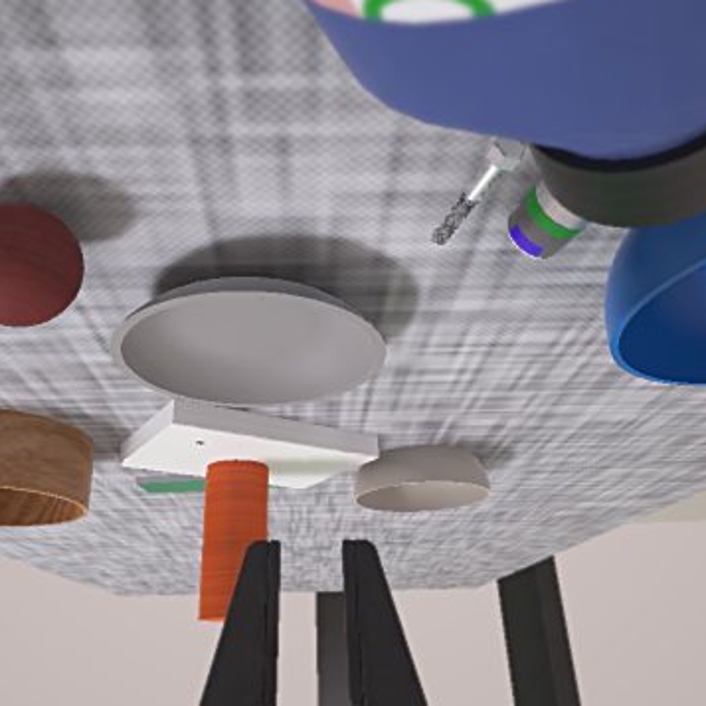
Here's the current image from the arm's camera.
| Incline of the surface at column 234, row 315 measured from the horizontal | 0 deg |
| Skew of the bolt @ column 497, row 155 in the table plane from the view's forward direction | 20 deg |
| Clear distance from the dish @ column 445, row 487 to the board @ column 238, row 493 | 0.4 inches |
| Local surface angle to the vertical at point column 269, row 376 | 50 deg |
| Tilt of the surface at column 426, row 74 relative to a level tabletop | 38 deg |
